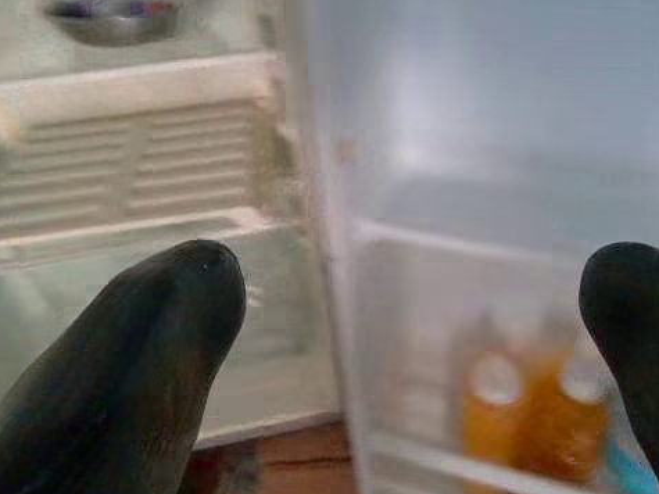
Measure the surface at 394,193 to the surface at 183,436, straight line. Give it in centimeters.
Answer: Approximately 26.2 centimeters.
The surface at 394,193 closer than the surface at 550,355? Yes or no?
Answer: Yes.
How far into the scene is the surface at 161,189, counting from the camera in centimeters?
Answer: Approximately 57.9 centimeters.
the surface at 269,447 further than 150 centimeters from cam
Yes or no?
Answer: No.
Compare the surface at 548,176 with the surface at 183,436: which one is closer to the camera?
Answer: The surface at 183,436.
